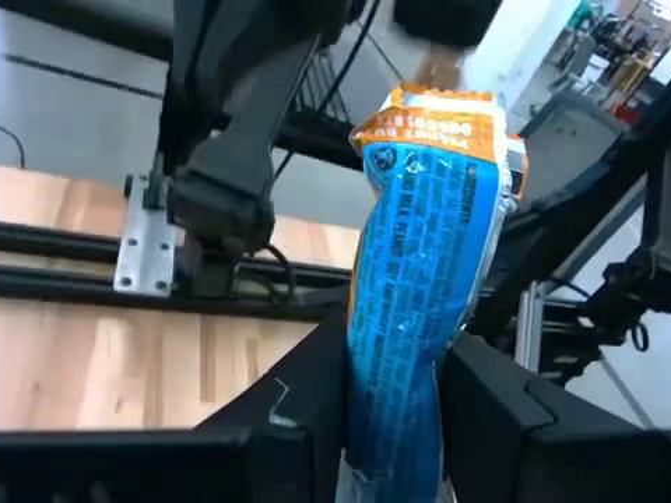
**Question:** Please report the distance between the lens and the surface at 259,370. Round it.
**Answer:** The picture puts the surface at 259,370 at a depth of 17 inches.

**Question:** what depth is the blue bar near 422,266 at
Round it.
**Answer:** In camera coordinates, the blue bar near 422,266 has a depth of 3 inches.

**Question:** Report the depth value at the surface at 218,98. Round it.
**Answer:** From the lens, the surface at 218,98 is about 6 inches away.

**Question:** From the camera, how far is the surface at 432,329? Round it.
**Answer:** By my estimate, the surface at 432,329 is 3 inches from the camera.

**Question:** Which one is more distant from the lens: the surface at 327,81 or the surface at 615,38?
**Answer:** Of the two, the surface at 327,81 and the surface at 615,38, the farther is the surface at 615,38.

